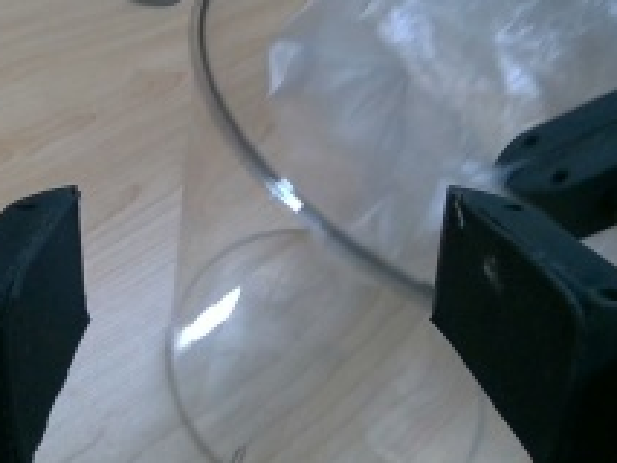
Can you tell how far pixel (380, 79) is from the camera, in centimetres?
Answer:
16.6 centimetres
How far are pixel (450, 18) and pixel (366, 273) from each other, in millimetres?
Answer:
96 millimetres
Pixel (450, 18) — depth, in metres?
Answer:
0.177 metres
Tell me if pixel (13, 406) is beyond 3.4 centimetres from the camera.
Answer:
yes
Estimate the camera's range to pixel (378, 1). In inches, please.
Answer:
6.9 inches
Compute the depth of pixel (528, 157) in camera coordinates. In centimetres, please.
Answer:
14.3 centimetres
